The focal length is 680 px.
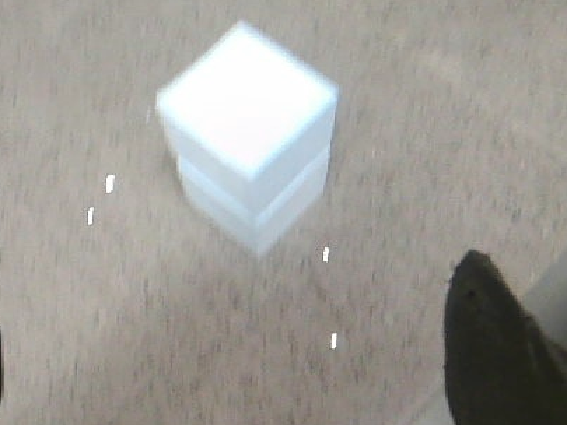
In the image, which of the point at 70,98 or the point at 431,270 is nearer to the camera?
the point at 431,270

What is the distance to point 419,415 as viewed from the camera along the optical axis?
1.229 feet

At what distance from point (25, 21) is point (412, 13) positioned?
0.267 m

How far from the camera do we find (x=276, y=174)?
31.9 centimetres

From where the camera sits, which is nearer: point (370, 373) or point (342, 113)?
point (370, 373)

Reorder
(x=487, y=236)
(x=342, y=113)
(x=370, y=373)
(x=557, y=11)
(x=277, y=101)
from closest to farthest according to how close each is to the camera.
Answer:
(x=277, y=101) → (x=370, y=373) → (x=487, y=236) → (x=342, y=113) → (x=557, y=11)

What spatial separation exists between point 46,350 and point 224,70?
191 mm

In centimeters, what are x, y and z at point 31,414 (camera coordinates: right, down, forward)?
(-13.7, 11.0, 37.1)

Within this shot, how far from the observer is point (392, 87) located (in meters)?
0.448

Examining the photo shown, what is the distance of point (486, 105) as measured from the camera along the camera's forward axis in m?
0.444

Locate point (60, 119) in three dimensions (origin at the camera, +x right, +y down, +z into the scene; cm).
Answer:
(-14.5, -6.1, 43.9)

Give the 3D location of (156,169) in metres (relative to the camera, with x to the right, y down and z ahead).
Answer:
(-0.080, -0.027, 0.426)

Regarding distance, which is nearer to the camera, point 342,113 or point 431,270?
point 431,270

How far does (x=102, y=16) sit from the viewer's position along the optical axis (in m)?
0.470

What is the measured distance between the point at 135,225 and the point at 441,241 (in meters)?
0.182

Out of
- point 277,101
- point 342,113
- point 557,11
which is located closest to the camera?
point 277,101

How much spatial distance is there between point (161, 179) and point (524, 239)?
0.218 m

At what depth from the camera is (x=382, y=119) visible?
440 mm

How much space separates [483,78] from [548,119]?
0.047 m

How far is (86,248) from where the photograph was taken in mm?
406

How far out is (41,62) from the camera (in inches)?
17.92

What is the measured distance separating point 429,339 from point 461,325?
0.968ft

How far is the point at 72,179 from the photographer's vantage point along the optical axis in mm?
423
